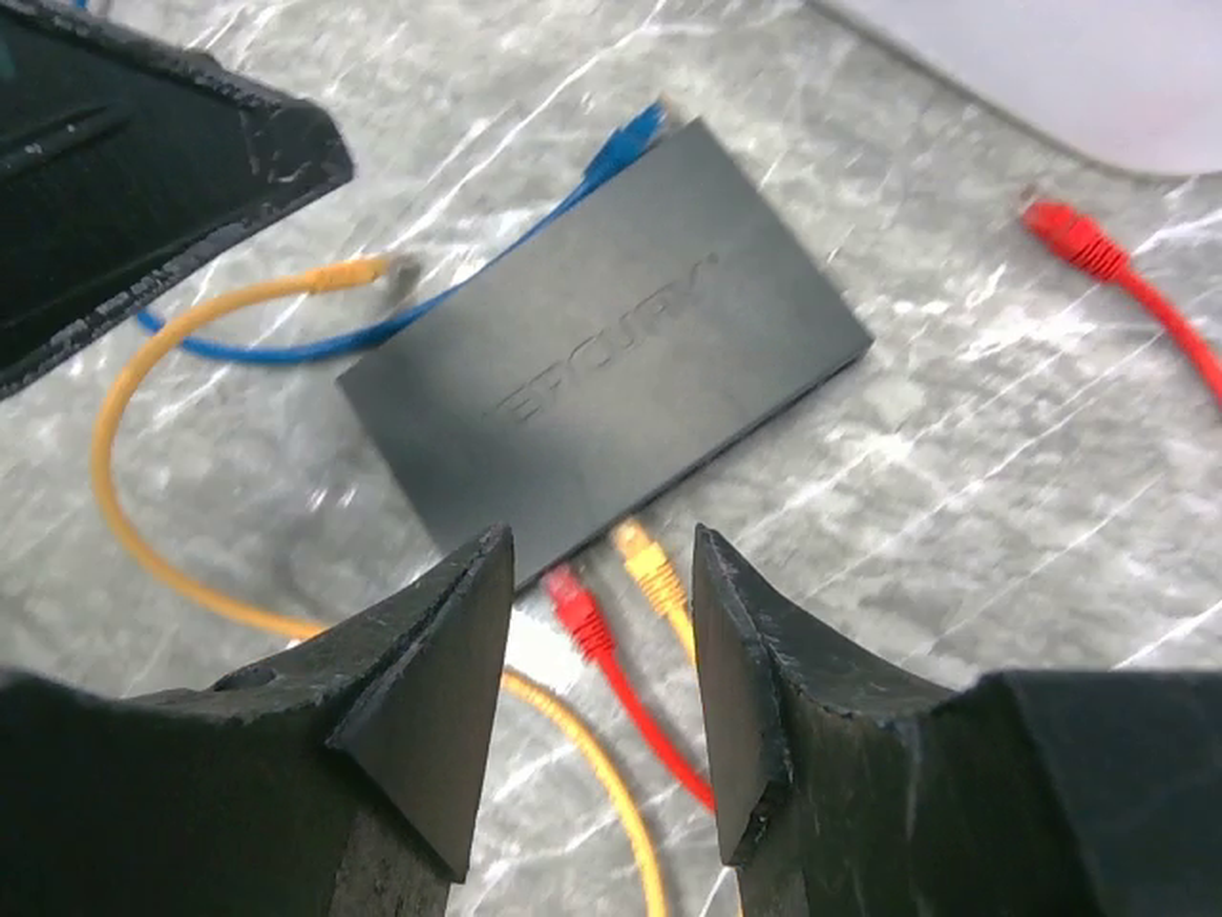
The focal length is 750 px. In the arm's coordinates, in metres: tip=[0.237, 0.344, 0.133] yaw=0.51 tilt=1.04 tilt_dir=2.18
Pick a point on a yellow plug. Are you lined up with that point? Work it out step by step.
Yellow plug: at (646, 562)
Spot straight below the gripper: (663, 558)
Gap right in the image ≈ -0.006 m
Gap up in the image ≈ -0.001 m
Image right, in the arm's axes = (cos(yaw), sin(yaw)) = (cos(0.51), sin(0.51)) = (0.873, 0.488)
Image up, in the arm's axes = (-sin(yaw), cos(yaw)) = (-0.488, 0.873)
Move = gap right * image right + gap up * image up = -0.006 * (0.873, 0.488) + (-0.001) * (-0.488, 0.873) = (-0.005, -0.004) m
Goal = tip + move = (0.237, 0.344) + (-0.005, -0.004) = (0.232, 0.340) m
Length of the move = sqrt((-0.005)^2 + (-0.004)^2) = 0.006 m
Lined up (within 0.02 m)? 0.006 < 0.02, so yes
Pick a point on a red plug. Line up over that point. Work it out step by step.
Red plug: at (571, 602)
Spot straight below the gripper: (663, 558)
Gap right in the image ≈ -0.031 m
Gap up in the image ≈ -0.015 m
Image right, in the arm's axes = (cos(yaw), sin(yaw)) = (cos(0.51), sin(0.51)) = (0.873, 0.488)
Image up, in the arm's axes = (-sin(yaw), cos(yaw)) = (-0.488, 0.873)
Move = gap right * image right + gap up * image up = -0.031 * (0.873, 0.488) + (-0.015) * (-0.488, 0.873) = (-0.020, -0.028) m
Goal = tip + move = (0.237, 0.344) + (-0.020, -0.028) = (0.217, 0.316) m
Length of the move = sqrt((-0.020)^2 + (-0.028)^2) = 0.034 m
Lined up already (within 0.02 m)? 0.034 >= 0.02, so no
